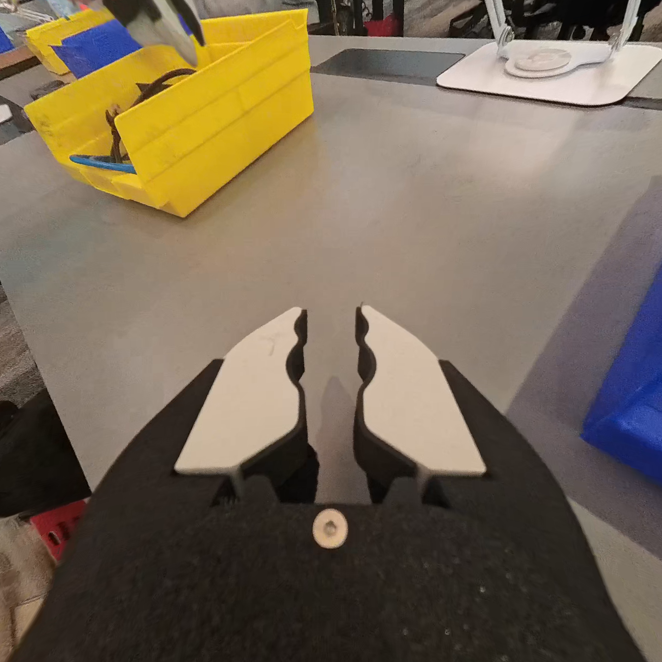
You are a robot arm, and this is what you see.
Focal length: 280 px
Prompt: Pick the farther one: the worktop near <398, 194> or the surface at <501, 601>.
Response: the worktop near <398, 194>

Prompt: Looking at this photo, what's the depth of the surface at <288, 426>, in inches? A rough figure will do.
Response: 3 inches

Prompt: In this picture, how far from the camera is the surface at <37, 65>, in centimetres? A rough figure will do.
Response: 122 centimetres

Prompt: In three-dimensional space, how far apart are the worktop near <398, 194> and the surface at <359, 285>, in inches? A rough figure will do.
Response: 5 inches

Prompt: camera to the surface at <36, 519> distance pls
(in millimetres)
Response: 232 millimetres

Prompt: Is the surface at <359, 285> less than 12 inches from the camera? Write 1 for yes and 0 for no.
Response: 1

